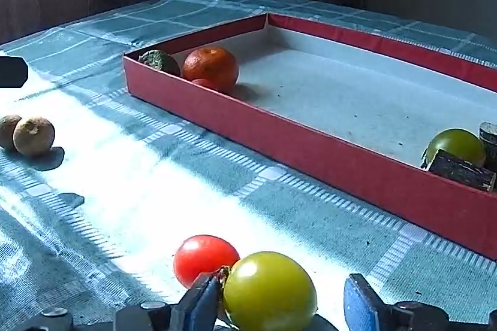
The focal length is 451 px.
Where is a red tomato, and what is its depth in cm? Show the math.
Position in the image: (205, 259)
Edges: (173, 271), (228, 242)
Apparent size = √((228 - 173)² + (271 - 242)²) = 62 px
Real size ≈ 2.6 cm
Distance from the camera = focal length · real size / apparent size = 451 · 2.6 / 62 = 18.9 cm
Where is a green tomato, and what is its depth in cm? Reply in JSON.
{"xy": [455, 146], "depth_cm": 23.5}
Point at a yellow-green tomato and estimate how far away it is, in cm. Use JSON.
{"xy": [268, 302], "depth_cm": 14.7}
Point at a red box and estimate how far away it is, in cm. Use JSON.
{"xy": [346, 161], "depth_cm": 23.2}
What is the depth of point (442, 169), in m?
0.209
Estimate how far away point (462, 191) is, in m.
0.194
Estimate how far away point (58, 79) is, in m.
0.394
